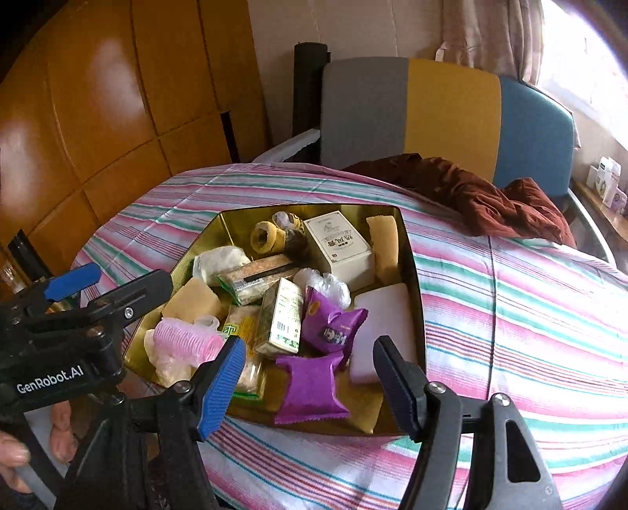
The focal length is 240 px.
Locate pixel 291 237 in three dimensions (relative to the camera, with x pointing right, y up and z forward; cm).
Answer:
(-2.3, 4.7, 30.9)

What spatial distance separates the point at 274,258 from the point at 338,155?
85.4 centimetres

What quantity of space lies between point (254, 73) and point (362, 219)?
1.366 metres

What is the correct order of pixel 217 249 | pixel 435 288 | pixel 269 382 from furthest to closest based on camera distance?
pixel 217 249 → pixel 435 288 → pixel 269 382

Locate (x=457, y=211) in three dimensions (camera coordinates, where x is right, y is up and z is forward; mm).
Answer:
(266, 112, 364)

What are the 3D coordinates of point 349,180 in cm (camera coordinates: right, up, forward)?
(8.8, 20.2, 49.0)

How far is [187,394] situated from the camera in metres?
0.071

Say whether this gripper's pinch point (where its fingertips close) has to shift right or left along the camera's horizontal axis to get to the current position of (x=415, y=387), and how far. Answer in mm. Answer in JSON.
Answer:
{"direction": "right", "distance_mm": 38}

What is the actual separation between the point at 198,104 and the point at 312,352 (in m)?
1.180

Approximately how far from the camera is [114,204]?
2.185 ft

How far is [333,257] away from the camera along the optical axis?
0.250m

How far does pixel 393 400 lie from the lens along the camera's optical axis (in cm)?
8.4

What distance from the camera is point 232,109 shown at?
3.340 feet

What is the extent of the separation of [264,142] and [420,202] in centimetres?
124.2

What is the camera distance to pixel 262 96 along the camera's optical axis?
1.157m

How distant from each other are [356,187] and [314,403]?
41.7 cm

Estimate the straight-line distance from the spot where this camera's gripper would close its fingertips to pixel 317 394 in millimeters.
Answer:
62

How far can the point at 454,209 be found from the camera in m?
0.367

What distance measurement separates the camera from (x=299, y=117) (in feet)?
3.300

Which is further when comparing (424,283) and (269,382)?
(424,283)

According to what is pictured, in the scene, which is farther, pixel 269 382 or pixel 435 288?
pixel 435 288

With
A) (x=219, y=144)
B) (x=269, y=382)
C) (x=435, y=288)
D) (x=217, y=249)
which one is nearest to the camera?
(x=269, y=382)

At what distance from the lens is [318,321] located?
21.0cm

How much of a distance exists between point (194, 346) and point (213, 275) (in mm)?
122

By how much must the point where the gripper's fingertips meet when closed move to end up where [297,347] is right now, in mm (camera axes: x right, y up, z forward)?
(-11, -27, 74)

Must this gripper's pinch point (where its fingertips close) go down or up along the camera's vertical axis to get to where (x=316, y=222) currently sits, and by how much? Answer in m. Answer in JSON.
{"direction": "up", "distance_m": 0.101}

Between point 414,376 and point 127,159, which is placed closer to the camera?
point 414,376
